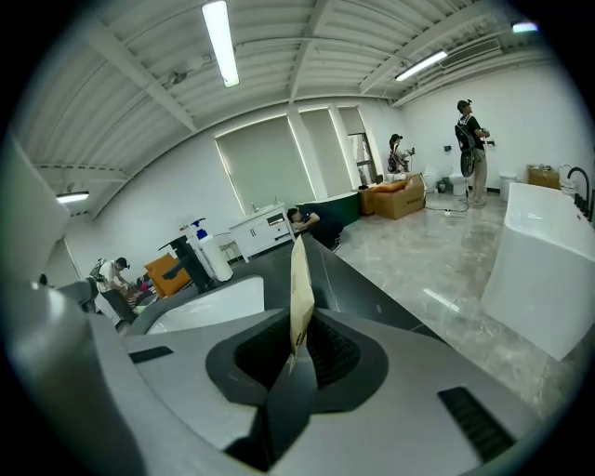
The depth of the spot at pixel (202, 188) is 2.45 m.
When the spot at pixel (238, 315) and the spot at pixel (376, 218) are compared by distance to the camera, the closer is the spot at pixel (238, 315).
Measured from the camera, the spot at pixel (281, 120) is 2.48 m away.
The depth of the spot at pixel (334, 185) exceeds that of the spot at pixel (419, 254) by 1.94 m.
